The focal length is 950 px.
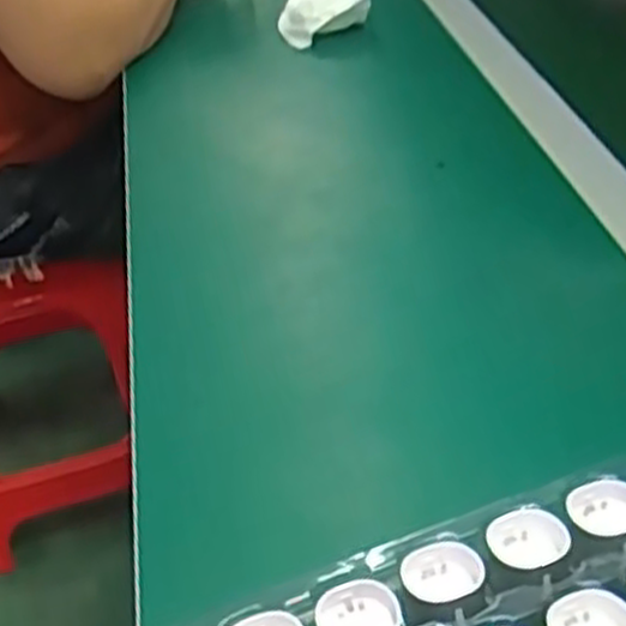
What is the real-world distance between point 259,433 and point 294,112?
269mm

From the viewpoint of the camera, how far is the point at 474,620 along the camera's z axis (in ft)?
1.11

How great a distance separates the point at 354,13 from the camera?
2.867 feet

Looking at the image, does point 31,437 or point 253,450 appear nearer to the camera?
point 253,450

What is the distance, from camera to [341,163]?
2.219ft

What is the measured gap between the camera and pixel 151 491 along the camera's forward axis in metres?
0.66

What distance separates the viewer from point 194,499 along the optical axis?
0.66 m

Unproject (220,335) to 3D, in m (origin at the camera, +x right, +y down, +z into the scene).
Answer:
(-0.062, 0.015, 0.631)

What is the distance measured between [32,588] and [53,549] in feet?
0.19

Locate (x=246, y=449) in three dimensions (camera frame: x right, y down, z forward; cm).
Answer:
(-4.6, 9.5, 65.9)

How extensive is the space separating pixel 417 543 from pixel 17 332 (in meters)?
1.29

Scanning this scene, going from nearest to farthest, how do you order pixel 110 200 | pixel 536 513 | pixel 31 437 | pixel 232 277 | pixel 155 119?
pixel 536 513, pixel 232 277, pixel 155 119, pixel 110 200, pixel 31 437

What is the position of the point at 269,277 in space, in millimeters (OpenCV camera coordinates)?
(-28, -23, 610)

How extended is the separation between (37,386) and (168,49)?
2.782 ft

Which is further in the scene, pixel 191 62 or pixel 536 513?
pixel 191 62

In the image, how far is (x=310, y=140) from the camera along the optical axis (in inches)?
28.06

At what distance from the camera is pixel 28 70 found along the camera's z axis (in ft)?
2.85

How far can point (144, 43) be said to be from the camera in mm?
868

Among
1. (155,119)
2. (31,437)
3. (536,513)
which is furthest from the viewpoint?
(31,437)

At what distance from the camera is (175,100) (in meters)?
0.86

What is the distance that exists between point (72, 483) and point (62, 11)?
0.68 meters

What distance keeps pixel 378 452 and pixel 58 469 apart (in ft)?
2.35

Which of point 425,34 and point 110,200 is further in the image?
point 110,200
